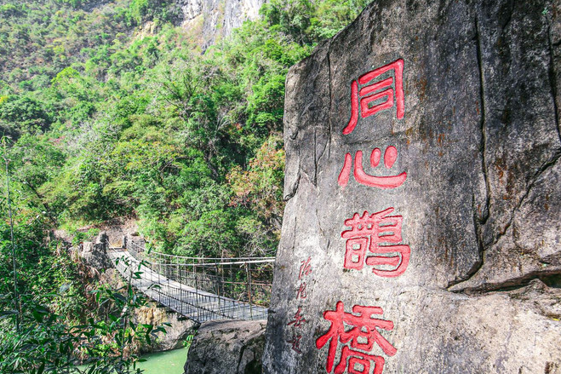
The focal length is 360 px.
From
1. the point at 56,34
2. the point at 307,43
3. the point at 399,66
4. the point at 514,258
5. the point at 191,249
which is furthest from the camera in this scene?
the point at 56,34

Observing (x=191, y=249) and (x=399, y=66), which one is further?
(x=191, y=249)

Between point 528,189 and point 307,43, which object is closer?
point 528,189

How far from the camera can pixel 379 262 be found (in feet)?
5.14

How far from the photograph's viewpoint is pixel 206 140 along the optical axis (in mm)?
10736

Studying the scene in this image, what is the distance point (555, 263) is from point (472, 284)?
10.5 inches

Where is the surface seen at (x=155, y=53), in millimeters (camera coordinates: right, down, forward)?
(-7918, -8513, 24568)

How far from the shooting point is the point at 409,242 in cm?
148

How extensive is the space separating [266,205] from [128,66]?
23.0 metres

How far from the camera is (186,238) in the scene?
26.1 feet

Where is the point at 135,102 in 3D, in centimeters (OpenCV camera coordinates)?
(-504, -293, 1342)

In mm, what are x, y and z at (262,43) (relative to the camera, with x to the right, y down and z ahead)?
(-464, -4153, 10881)

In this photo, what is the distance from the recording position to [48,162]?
1494 centimetres

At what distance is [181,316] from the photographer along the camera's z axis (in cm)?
561

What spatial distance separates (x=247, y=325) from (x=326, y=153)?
55.7 inches

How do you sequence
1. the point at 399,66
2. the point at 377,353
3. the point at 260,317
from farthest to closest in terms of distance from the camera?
the point at 260,317 → the point at 399,66 → the point at 377,353

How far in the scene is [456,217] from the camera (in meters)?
1.32

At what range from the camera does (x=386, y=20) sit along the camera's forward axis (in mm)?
1756

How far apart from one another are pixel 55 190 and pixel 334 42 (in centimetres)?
1243

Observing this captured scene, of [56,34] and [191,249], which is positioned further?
[56,34]

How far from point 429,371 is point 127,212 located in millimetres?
12345

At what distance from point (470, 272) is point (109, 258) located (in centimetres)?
841

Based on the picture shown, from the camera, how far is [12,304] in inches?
108
